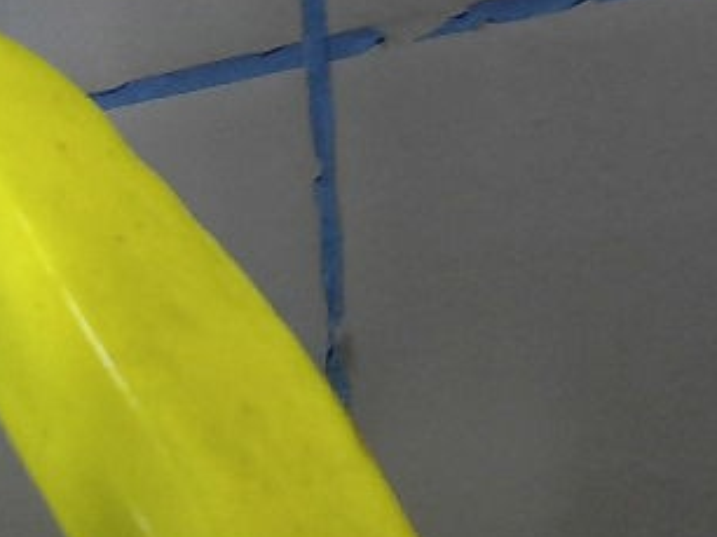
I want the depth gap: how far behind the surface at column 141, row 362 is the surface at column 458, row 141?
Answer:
About 26.9 cm.
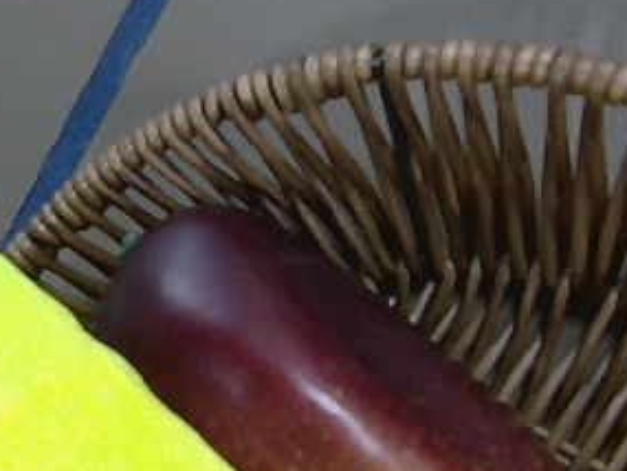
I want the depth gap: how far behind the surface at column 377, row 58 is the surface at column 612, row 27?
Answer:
About 3.2 cm.
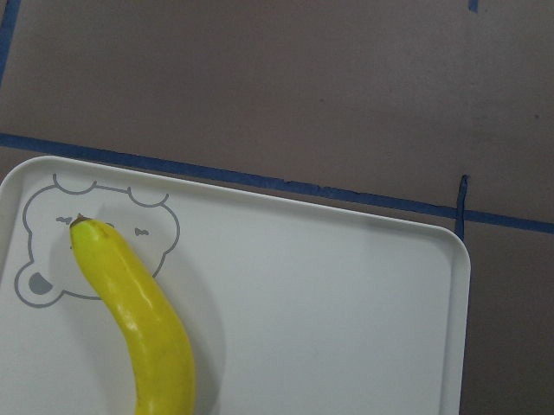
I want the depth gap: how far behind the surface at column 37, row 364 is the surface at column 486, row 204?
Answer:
About 8.8 cm.
